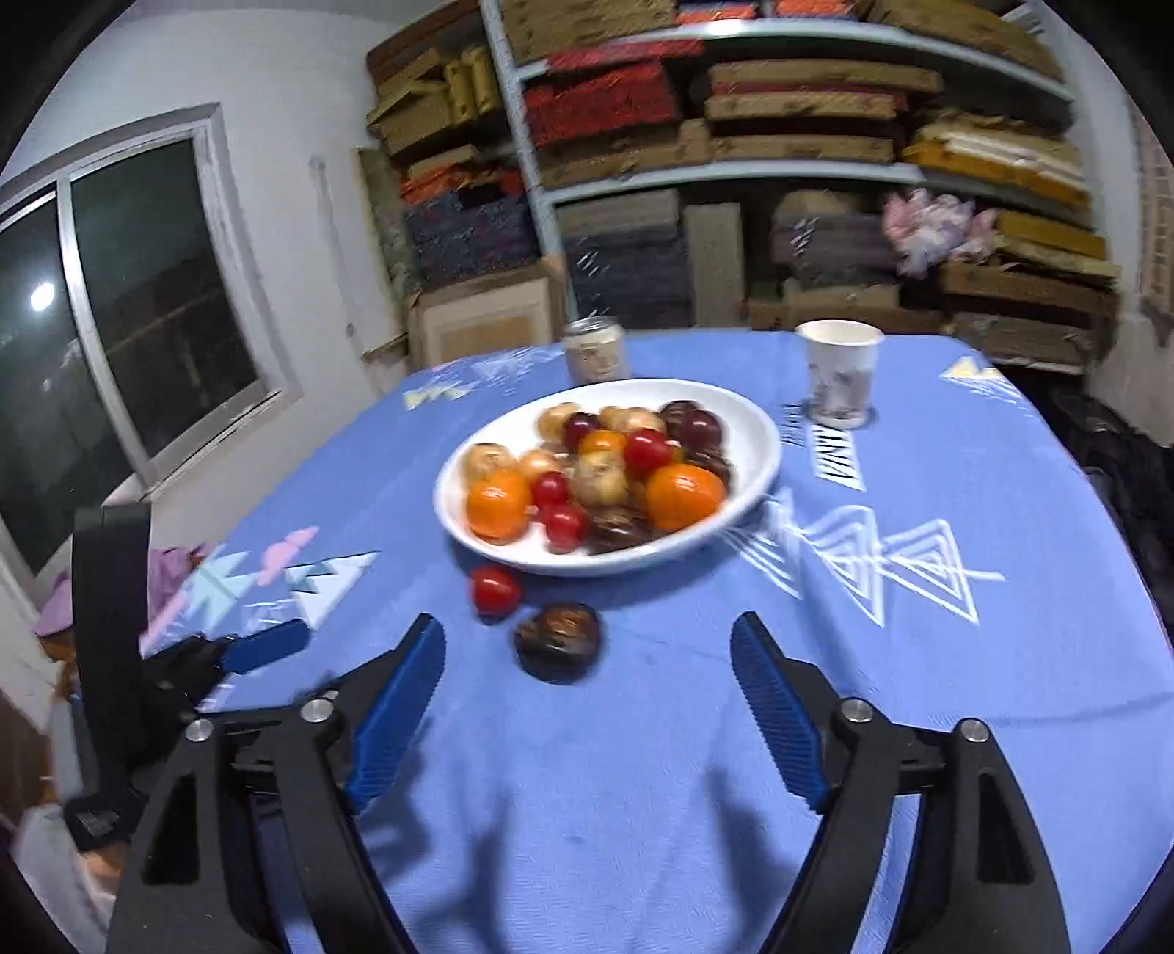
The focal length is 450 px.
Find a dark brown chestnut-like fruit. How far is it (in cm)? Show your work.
Location: (556, 643)
Opposite edges: (514, 642), (600, 642)
Size in the image = 600 - 514 = 86 px
Actual size: about 4.4 cm
Distance = focal length * actual size / size in the image = 450 * 4.4 / 86 = 23.0 cm
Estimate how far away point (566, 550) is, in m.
0.29
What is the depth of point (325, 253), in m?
1.20
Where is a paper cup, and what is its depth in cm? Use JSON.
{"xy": [841, 349], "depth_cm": 30.8}
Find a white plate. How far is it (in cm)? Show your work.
Location: (752, 439)
Opposite edges: (437, 516), (779, 440)
Size in the image = sqrt((779 - 437)^2 + (516 - 440)^2) = 350 px
Actual size: about 24.4 cm
Distance = focal length * actual size / size in the image = 450 * 24.4 / 350 = 31.4 cm
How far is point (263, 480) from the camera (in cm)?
115.6
